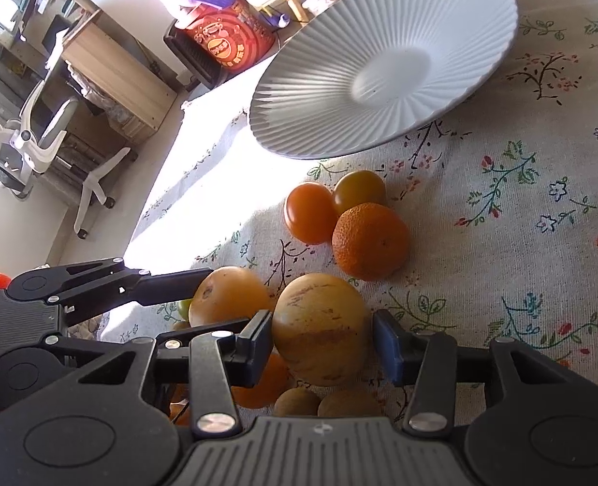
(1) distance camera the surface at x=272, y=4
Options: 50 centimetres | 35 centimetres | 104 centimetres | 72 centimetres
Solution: 104 centimetres
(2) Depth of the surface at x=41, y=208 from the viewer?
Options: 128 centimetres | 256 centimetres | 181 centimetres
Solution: 181 centimetres
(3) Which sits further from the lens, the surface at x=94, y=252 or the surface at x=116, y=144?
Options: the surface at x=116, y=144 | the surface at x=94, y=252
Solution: the surface at x=116, y=144
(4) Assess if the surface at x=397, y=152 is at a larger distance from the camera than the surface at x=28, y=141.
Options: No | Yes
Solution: No
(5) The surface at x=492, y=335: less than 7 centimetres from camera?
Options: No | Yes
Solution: No
